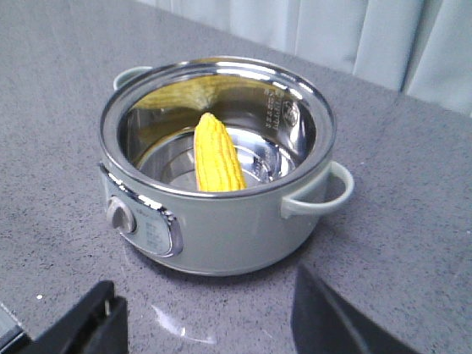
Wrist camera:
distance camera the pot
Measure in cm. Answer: 36.3 cm.
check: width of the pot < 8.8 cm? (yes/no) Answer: No.
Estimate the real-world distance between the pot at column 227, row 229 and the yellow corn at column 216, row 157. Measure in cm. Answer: 10.2 cm.
